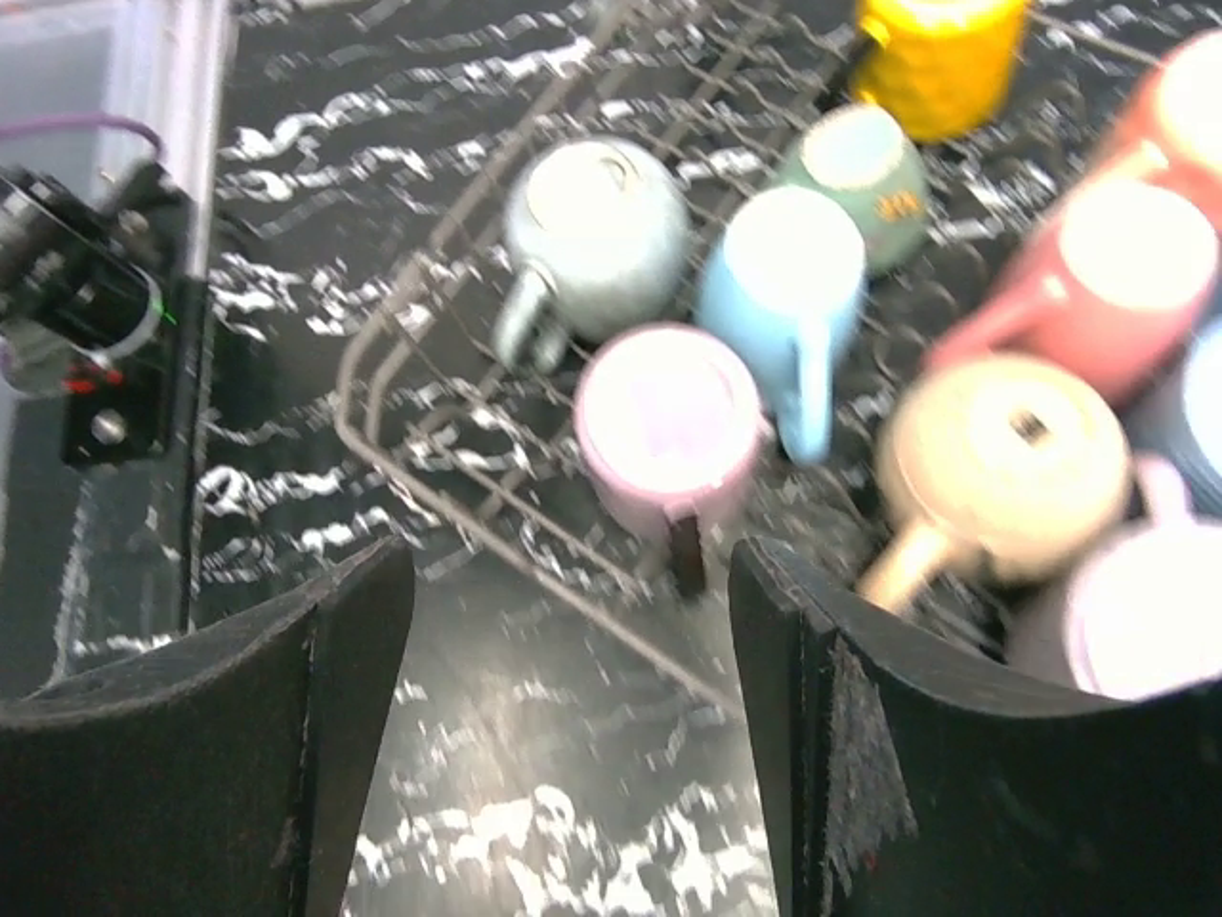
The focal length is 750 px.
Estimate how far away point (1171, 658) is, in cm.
27.7
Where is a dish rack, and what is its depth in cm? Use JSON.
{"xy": [468, 438], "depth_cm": 44.3}
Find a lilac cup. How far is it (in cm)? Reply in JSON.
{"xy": [669, 409], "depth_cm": 32.9}
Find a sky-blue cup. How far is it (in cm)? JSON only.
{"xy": [1173, 421], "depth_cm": 31.5}
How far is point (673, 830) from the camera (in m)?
0.37
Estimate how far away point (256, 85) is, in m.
0.54
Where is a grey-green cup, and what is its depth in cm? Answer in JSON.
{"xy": [854, 153], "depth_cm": 37.4}
